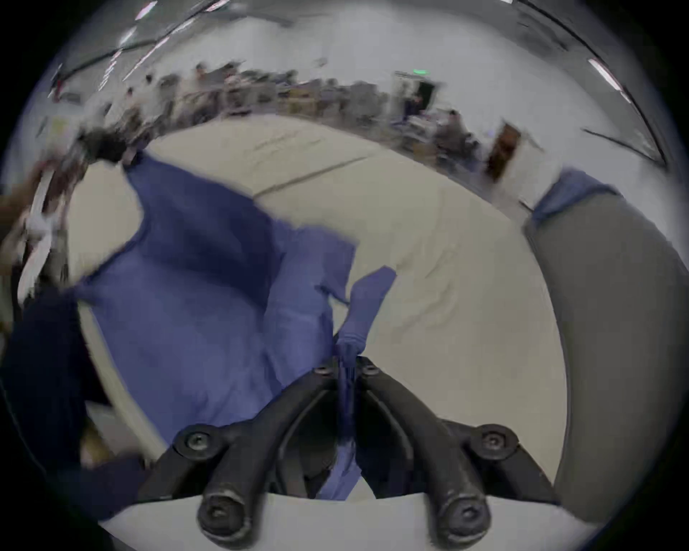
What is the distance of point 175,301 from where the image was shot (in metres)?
0.208

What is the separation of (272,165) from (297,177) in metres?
0.102

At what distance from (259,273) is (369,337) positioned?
17.1 cm

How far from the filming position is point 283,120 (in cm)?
100.5

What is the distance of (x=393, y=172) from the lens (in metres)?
0.753

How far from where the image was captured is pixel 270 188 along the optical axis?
44.2cm

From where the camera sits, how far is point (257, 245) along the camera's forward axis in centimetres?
25.3

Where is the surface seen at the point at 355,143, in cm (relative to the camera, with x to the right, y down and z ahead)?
(5.9, -69.3, 92.8)

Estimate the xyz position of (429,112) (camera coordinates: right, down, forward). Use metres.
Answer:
(1.541, -2.971, 2.733)

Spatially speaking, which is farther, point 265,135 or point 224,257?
point 265,135

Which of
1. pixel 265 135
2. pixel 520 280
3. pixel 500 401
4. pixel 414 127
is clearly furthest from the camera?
pixel 414 127

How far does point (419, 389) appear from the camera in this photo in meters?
0.239

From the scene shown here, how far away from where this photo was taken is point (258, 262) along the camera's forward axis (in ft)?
0.827

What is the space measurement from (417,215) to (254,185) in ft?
1.465

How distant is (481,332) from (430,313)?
0.127 metres

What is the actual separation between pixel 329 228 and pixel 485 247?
0.526m

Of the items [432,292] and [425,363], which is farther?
[432,292]

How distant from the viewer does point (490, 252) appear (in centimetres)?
55.8

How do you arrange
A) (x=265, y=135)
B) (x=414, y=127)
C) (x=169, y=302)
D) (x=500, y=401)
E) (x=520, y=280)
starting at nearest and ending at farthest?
(x=169, y=302)
(x=500, y=401)
(x=520, y=280)
(x=265, y=135)
(x=414, y=127)

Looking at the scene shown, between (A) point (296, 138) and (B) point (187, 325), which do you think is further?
(A) point (296, 138)

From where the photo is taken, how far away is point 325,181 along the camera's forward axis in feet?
1.734

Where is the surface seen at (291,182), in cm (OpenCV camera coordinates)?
(-13.7, -24.0, 48.2)

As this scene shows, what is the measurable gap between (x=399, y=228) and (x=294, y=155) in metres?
0.455
